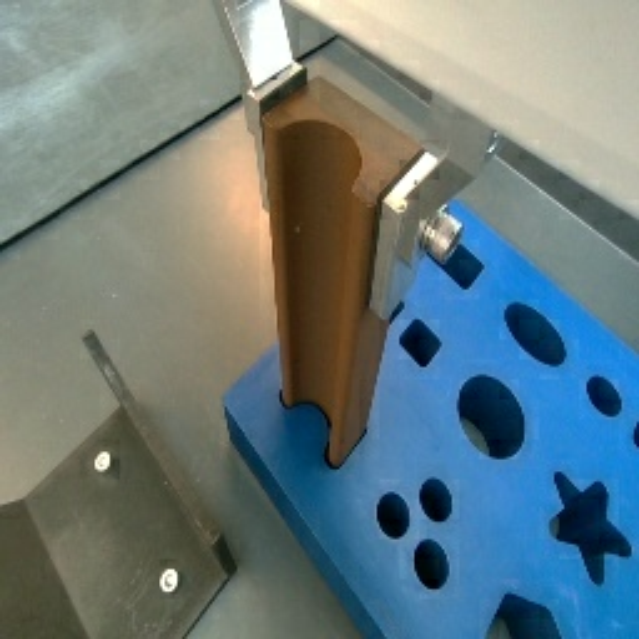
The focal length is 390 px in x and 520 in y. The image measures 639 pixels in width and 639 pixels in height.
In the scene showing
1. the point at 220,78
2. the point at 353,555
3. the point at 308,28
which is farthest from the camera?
the point at 308,28

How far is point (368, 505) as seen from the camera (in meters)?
0.217

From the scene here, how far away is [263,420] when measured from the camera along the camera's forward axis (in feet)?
0.770

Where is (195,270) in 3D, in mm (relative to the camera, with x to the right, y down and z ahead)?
(-103, -32, 344)

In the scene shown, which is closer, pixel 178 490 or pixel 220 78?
pixel 178 490

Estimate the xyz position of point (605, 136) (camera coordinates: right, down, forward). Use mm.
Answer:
(47, -22, 63)

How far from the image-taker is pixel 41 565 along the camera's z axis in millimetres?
228

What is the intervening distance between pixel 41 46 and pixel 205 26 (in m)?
0.160

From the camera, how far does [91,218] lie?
1.191 feet

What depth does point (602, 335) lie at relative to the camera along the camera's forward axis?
10.96 inches

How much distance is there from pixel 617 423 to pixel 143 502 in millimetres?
309

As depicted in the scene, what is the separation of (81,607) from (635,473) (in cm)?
33.6

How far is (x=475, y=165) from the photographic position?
0.092 m

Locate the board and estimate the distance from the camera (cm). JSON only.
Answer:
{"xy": [500, 425], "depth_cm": 26.8}

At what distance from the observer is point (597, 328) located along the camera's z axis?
0.922 feet

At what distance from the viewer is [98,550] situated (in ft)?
0.781

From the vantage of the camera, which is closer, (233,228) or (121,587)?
(121,587)

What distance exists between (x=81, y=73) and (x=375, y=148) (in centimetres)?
37.1
